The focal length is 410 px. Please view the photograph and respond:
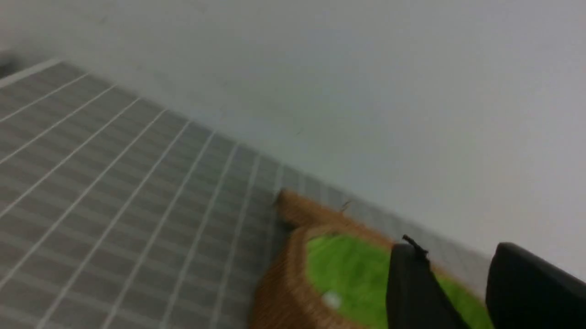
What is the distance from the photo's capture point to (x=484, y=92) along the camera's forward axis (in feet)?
2.196

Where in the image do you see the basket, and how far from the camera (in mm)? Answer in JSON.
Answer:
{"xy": [279, 292], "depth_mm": 388}

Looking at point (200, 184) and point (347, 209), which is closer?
point (200, 184)

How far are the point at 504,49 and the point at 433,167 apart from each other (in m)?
0.219

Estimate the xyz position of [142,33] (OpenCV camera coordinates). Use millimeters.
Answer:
(-242, -216, 654)

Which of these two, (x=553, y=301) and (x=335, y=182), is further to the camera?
(x=335, y=182)

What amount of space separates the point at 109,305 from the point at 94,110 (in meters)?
0.356

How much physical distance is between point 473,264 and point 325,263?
413 millimetres

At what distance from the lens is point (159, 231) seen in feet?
1.555

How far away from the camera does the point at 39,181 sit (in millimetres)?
449

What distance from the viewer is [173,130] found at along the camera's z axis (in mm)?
695

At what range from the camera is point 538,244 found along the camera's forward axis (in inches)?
31.24

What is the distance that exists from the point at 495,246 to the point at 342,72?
1.502 ft

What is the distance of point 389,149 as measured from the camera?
2.372ft

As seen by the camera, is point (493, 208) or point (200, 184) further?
point (493, 208)

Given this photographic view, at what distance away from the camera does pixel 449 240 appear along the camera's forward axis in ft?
2.660

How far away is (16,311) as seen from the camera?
328 mm

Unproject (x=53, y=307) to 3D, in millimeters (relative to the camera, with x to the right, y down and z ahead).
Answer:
(-202, 115, 345)
